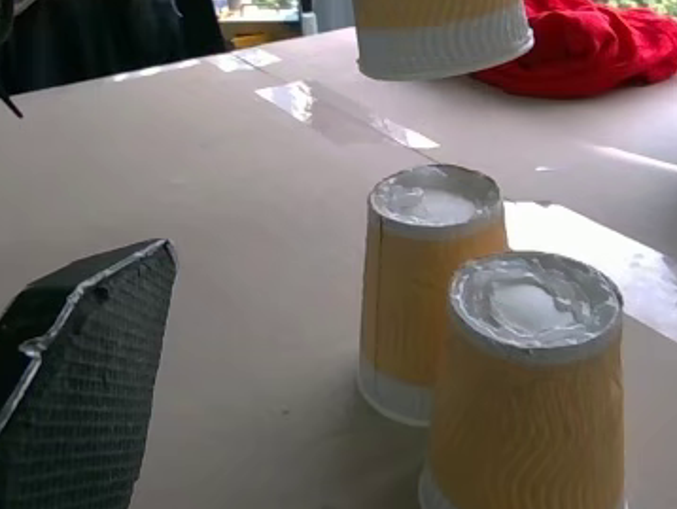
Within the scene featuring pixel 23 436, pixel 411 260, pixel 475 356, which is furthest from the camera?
pixel 411 260

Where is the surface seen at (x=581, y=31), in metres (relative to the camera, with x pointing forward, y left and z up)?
(0.572, -0.194, 0.177)

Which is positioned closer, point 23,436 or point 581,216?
point 23,436

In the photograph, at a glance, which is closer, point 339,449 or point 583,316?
point 583,316

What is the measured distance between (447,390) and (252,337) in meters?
0.137

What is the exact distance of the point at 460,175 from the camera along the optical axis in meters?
0.293

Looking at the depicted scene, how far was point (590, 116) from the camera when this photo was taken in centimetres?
55.1

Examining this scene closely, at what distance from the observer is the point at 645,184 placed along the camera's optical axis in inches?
17.69

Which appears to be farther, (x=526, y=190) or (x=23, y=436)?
(x=526, y=190)

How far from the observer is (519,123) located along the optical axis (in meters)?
0.550

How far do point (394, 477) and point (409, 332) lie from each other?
52mm

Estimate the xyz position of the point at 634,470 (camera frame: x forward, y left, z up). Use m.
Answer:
(0.265, -0.104, -0.075)

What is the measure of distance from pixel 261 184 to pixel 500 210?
0.242 m

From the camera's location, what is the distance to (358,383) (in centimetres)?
31.9

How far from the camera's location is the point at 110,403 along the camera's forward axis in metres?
0.082

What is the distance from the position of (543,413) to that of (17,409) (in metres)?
0.177

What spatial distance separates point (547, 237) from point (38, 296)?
35.6cm

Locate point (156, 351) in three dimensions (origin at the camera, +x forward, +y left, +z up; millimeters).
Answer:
(99, 23, -12)

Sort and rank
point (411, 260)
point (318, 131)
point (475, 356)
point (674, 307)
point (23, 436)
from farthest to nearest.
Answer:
point (318, 131) → point (674, 307) → point (411, 260) → point (475, 356) → point (23, 436)

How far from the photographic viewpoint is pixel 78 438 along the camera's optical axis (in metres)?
0.075

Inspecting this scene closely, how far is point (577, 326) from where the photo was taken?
0.217m

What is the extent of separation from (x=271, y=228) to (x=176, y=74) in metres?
0.352

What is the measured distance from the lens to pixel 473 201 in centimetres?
27.8
